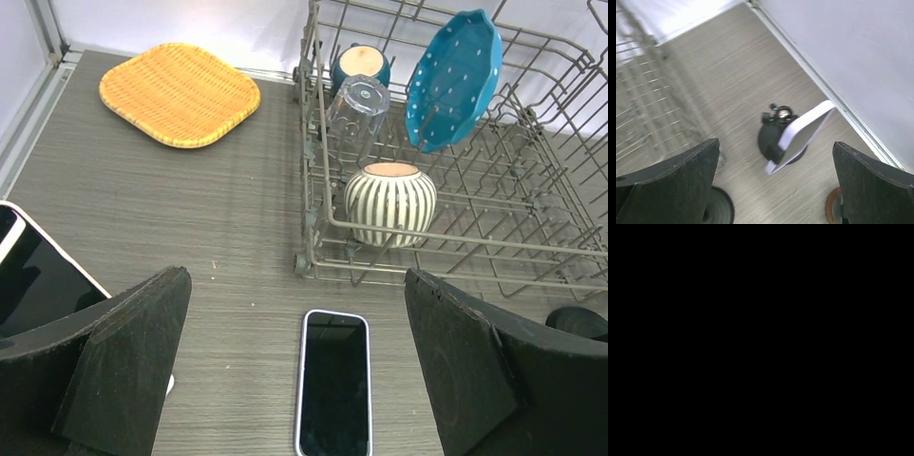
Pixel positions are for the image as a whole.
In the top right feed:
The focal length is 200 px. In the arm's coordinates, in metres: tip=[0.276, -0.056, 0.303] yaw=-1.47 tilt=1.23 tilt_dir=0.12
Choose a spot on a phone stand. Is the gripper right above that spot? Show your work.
Phone stand: at (766, 137)
Where the gripper would land: (780, 166)
Gap right in the image ≈ -0.036 m
Gap up in the image ≈ 0.083 m
Image right, in the arm's axes = (cos(yaw), sin(yaw)) = (cos(-1.47), sin(-1.47)) = (0.101, -0.995)
Image up, in the arm's axes = (-sin(yaw), cos(yaw)) = (0.995, 0.101)
Move = gap right · image right + gap up · image up = -0.036 · (0.101, -0.995) + 0.083 · (0.995, 0.101) = (0.079, 0.044) m
Goal = tip + move = (0.276, -0.056) + (0.079, 0.044) = (0.355, -0.012) m
Distance to move = √(0.079² + 0.044²) = 0.090 m
Lined up (within 0.02 m)? 0.090 ≥ 0.02, so no
